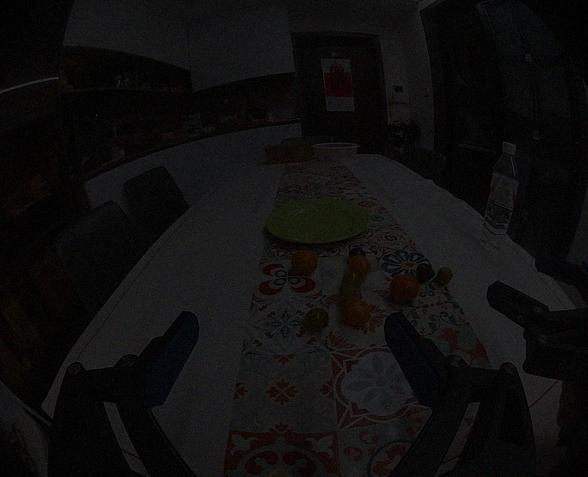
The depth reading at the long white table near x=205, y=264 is 39.3 centimetres.
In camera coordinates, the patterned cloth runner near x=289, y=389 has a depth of 18.9 centimetres.
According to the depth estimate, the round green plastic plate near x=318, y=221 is 48.3 centimetres from the camera.
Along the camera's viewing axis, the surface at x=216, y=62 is 148.7 centimetres out.
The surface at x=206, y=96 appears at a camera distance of 187.9 centimetres.
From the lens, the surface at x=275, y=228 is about 44.7 centimetres away.
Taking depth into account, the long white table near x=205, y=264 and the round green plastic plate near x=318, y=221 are 24.9 centimetres apart.
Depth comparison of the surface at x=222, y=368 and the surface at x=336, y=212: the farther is the surface at x=336, y=212.
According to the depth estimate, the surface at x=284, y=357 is 22.2 centimetres from the camera.
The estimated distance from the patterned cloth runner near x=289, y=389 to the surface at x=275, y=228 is 31.5 centimetres.
